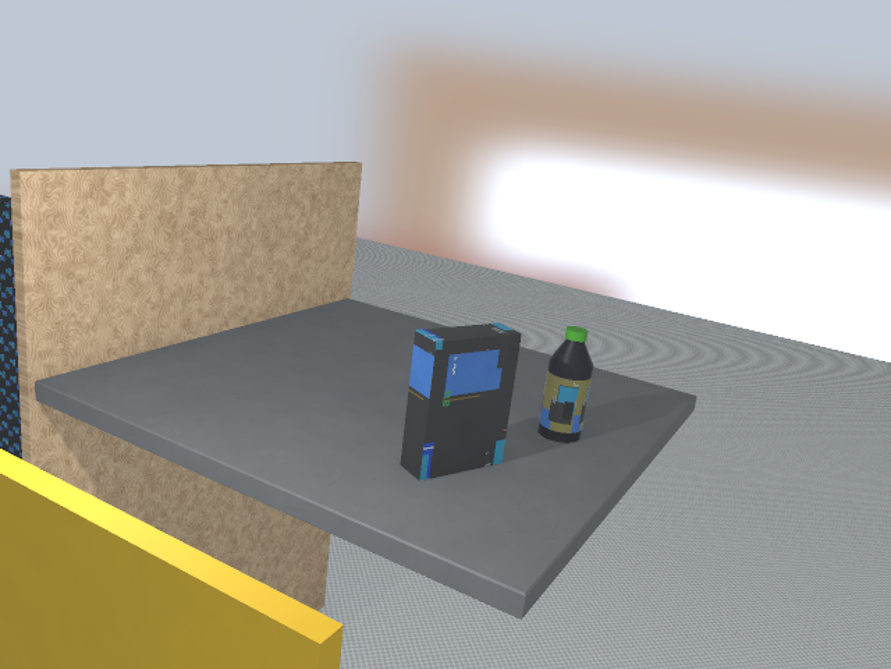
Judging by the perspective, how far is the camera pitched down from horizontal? 17 degrees
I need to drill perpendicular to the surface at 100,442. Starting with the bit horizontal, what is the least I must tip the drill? 0 degrees
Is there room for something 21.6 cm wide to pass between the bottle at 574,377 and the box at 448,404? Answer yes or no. no
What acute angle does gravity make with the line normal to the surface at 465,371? 90 degrees
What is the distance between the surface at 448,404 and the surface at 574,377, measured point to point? 22.3 cm
